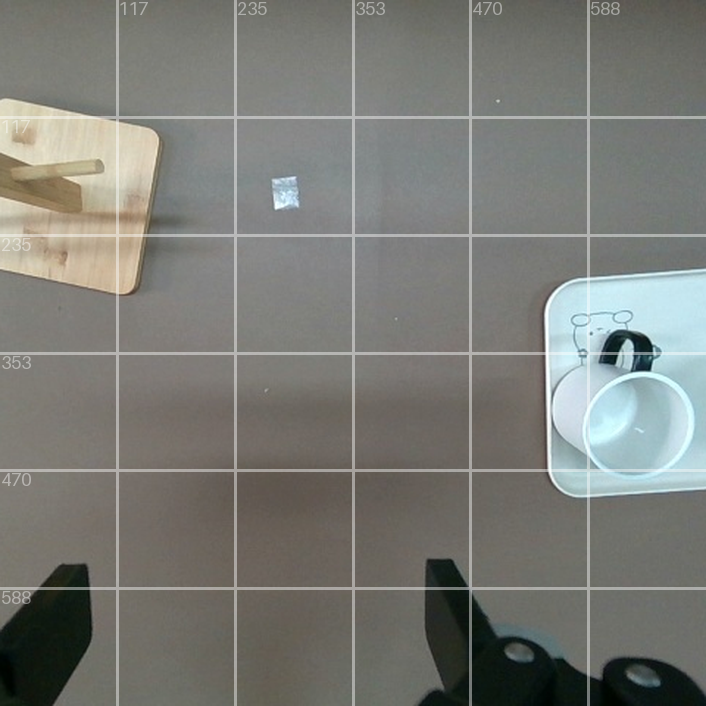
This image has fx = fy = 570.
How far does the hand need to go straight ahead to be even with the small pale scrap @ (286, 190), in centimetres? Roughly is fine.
39 centimeters

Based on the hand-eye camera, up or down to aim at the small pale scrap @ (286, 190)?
up

